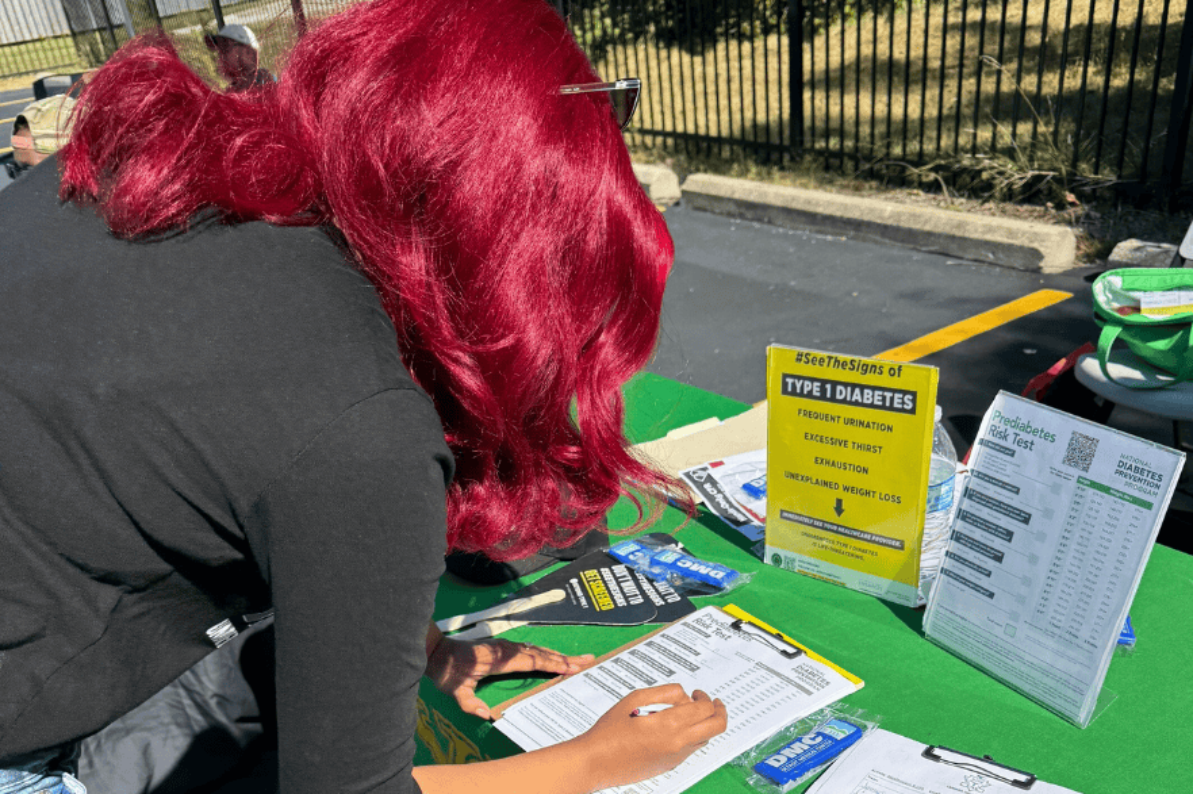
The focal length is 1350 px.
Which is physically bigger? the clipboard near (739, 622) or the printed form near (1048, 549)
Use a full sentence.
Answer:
In the comparison of the clipboard near (739, 622) and the printed form near (1048, 549), the larger is the clipboard.
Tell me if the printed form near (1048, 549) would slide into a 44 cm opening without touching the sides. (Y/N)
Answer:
Y.
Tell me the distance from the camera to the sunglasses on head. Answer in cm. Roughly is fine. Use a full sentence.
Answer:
The sunglasses on head appears at a camera distance of 119 cm.
